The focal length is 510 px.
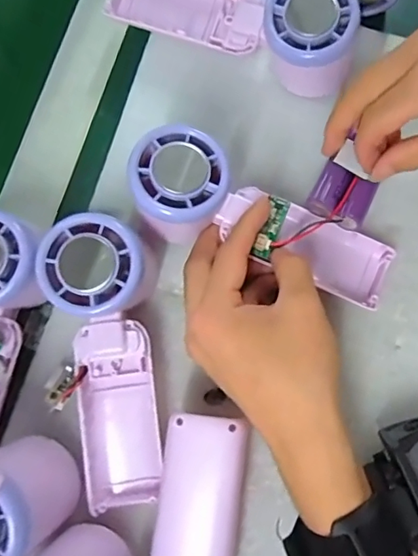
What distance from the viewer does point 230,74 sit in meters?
0.34

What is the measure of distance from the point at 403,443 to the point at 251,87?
24.1 cm

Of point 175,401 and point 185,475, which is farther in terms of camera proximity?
point 175,401

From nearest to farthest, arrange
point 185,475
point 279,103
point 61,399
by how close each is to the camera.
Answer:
1. point 185,475
2. point 61,399
3. point 279,103

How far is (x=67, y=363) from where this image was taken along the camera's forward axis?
32.1 centimetres

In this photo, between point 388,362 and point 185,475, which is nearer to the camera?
point 185,475

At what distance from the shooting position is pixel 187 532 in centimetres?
27.2

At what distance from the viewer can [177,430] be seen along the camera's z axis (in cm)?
27.5

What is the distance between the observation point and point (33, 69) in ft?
2.68

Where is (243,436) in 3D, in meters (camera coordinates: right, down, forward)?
(0.020, 0.084, 0.272)

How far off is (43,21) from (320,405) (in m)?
0.75

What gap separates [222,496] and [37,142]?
0.831ft

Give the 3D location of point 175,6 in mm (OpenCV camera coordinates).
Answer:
(-21, -184, 341)

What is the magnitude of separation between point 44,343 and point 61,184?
0.360ft

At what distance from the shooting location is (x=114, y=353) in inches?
11.94

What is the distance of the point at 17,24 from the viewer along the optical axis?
2.526 feet

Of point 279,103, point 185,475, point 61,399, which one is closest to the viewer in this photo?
point 185,475

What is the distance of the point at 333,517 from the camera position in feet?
0.80

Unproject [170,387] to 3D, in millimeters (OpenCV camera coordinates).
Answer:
(-22, 67, 323)

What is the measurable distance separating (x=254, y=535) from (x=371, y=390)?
0.11m

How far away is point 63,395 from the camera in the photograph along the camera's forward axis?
304 mm

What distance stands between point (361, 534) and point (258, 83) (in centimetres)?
27.3

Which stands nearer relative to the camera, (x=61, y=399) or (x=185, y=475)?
(x=185, y=475)
